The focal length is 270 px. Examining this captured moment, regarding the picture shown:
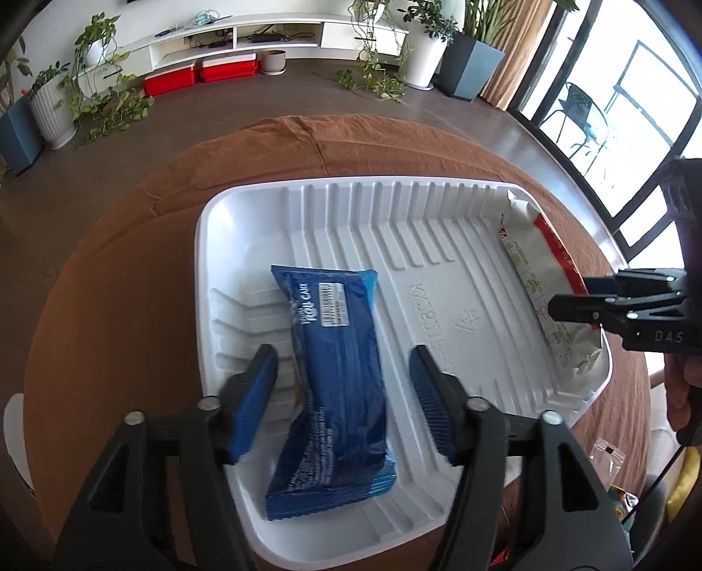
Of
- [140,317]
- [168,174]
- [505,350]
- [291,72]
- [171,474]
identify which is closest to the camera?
[171,474]

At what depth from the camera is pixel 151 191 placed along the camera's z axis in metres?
0.220

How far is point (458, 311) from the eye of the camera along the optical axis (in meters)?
0.206

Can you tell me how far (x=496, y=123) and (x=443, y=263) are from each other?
95.84 inches

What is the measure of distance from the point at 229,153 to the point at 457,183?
240 mm

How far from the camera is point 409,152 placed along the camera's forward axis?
0.318 metres

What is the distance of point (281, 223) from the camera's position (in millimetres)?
209

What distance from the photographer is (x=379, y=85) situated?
1.400 metres

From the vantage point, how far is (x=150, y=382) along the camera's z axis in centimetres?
14.4

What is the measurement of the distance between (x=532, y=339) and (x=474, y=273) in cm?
8.4

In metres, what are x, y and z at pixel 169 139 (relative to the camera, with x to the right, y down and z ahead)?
(-0.846, -0.698, 0.977)

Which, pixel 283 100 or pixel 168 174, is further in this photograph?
pixel 283 100

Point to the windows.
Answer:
[636, 88]

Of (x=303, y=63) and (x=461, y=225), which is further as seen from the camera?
(x=303, y=63)

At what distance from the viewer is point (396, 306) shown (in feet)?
0.652

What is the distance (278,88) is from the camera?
132.6cm

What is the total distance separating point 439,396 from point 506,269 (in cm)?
19.5

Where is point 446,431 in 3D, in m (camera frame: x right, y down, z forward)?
(0.032, 0.047, 0.072)
